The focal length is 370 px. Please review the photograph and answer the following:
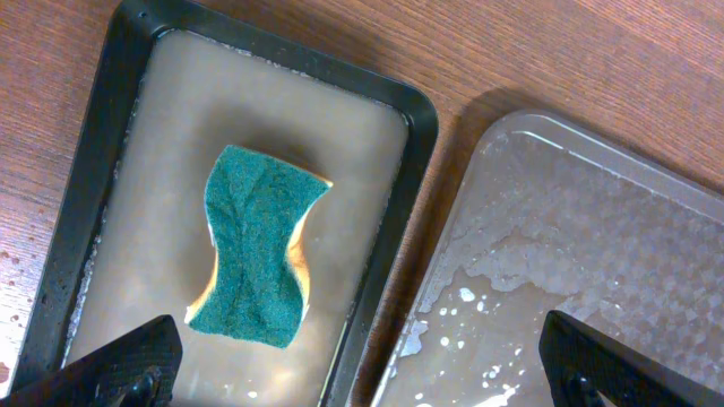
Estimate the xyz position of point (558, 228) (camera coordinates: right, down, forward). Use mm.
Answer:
(156, 19, 293)

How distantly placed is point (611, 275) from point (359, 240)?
0.219m

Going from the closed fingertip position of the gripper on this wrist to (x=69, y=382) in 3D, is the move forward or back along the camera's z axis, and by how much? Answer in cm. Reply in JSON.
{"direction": "back", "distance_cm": 3.3}

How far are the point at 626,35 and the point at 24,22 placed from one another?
16.33 inches

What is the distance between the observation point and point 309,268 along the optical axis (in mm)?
260

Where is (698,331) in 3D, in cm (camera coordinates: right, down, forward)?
(30.4, 11.5, 33.0)

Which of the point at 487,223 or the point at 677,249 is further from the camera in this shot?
the point at 677,249

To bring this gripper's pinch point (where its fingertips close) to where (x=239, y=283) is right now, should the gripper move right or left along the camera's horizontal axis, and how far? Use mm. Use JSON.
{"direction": "left", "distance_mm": 74}

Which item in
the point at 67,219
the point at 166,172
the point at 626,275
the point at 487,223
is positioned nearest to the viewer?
the point at 67,219

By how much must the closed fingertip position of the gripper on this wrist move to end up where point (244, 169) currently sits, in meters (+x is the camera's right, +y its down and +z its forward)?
(-0.068, -0.055, 0.120)

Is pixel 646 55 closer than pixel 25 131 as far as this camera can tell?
No

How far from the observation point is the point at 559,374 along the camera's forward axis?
0.087 m

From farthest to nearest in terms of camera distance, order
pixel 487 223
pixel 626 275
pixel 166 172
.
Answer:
pixel 626 275 → pixel 487 223 → pixel 166 172

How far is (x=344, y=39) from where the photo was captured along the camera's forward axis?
249 millimetres

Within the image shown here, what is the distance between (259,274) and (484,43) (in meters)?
0.225

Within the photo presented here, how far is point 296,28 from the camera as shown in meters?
0.243

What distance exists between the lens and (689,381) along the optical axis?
0.199 feet

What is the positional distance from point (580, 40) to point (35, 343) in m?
0.418

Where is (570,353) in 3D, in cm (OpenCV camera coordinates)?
(4.7, 3.4, 8.2)

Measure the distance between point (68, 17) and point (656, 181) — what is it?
0.440 meters

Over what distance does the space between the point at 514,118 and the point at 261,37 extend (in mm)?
184

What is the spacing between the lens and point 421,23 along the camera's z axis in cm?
25.7

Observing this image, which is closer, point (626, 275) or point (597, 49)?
point (597, 49)

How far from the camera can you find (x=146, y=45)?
220mm

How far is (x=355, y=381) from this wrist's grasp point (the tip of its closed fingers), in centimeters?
20.8

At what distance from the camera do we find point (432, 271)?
0.909 ft

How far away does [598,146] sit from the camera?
0.286 meters
